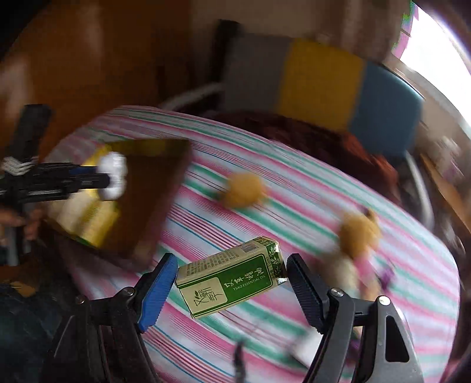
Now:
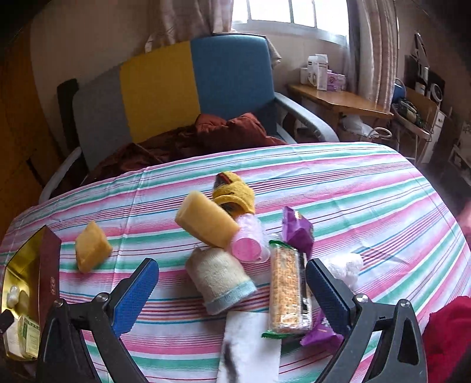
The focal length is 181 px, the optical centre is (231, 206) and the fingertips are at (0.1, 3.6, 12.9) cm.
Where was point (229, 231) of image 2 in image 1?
[360, 250]
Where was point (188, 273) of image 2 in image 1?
[322, 263]
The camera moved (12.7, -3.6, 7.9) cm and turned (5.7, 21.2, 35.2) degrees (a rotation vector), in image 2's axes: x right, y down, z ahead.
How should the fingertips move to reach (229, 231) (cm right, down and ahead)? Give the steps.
In image 1: (360, 250)
Lens distortion: too large to triangulate
Depth ≈ 19.5 cm
Right of the camera = (x − centre x) × depth / focal length = (229 − 231) × 19.5 / 181 = -0.2 cm
Down from the camera = (y − centre y) × depth / focal length = (231 − 206) × 19.5 / 181 = 2.7 cm
Offset = (right, down, depth) − fingertips = (-0.2, 2.7, 19.5) − (0.1, 3.6, 12.9) = (-0.3, -0.9, 6.6) cm
Between the fingers? no
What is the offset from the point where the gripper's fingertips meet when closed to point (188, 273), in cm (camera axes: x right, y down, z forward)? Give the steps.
In image 1: (322, 263)
Lens distortion: too large to triangulate
Depth ≈ 19.3 cm
Right of the camera ≈ -4.9 cm
Down from the camera ≈ 7.7 cm
Offset = (right, down, depth) − fingertips = (-4.9, 7.7, 19.3) − (0.1, 3.6, 12.9) = (-5.0, 4.1, 6.4) cm
Between the fingers? no
